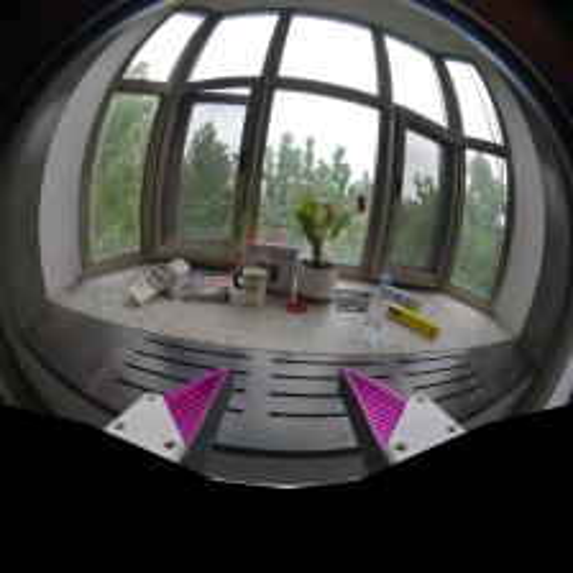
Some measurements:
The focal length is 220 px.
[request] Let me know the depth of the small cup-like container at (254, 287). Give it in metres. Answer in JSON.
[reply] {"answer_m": 0.798}
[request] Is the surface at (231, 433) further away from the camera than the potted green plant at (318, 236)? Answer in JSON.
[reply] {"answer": false}
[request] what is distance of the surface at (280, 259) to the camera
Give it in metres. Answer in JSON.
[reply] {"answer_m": 0.912}
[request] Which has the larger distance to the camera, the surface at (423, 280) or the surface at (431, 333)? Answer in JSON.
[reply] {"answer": "surface at (423, 280)"}
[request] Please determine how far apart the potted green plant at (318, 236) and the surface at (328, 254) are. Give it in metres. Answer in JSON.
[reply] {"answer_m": 0.420}
